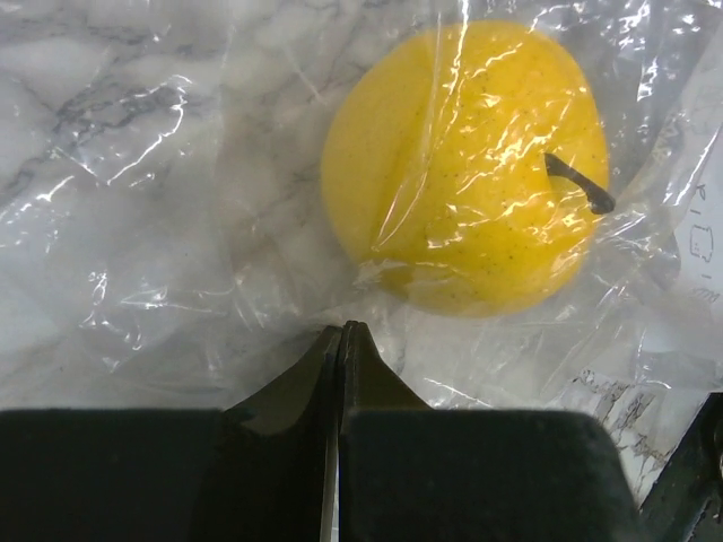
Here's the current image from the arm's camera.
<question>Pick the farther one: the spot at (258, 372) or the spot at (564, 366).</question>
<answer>The spot at (564, 366)</answer>
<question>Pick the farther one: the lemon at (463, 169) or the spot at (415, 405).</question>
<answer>The lemon at (463, 169)</answer>
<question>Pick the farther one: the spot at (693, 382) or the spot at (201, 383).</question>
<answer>The spot at (693, 382)</answer>
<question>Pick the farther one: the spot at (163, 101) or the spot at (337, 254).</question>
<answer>The spot at (337, 254)</answer>
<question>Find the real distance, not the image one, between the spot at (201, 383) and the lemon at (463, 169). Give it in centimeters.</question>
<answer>9.6 centimetres</answer>
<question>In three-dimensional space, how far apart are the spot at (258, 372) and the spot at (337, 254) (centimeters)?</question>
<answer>4.7 centimetres</answer>
